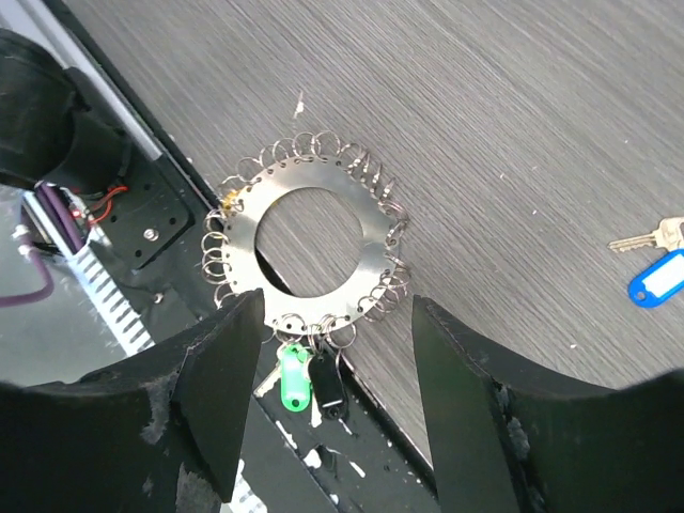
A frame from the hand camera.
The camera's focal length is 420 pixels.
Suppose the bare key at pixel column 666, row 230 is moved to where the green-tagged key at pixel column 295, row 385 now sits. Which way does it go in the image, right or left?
left
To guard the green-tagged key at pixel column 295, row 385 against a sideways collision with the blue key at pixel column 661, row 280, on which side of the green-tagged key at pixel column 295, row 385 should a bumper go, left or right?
right
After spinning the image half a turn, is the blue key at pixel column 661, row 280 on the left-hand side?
yes
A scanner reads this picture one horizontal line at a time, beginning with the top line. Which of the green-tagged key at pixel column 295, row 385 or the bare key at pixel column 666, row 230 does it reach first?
the bare key
